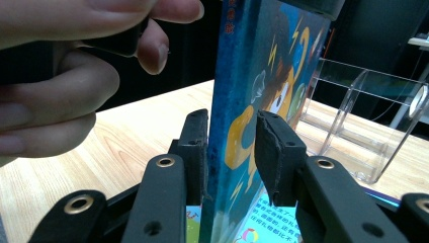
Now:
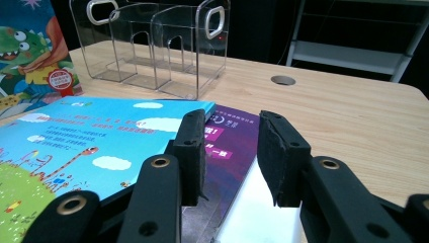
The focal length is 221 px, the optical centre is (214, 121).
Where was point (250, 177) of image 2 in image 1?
out of view
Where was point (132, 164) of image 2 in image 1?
out of view
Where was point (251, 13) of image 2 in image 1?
[362, 59]
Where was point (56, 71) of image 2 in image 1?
hidden
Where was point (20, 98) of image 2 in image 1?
hidden
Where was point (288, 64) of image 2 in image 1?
[396, 121]
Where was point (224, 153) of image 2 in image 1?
out of view
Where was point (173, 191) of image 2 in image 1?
on the gripper
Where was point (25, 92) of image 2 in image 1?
hidden
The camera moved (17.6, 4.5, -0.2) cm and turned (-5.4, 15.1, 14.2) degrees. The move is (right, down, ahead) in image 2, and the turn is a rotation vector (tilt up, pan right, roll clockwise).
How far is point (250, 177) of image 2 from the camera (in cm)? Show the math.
Same point in image 1: out of view, so can't triangulate
Depth ≈ 18.5 cm
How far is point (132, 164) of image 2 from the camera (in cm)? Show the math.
Same point in image 1: out of view, so can't triangulate
Depth ≈ 17.1 cm
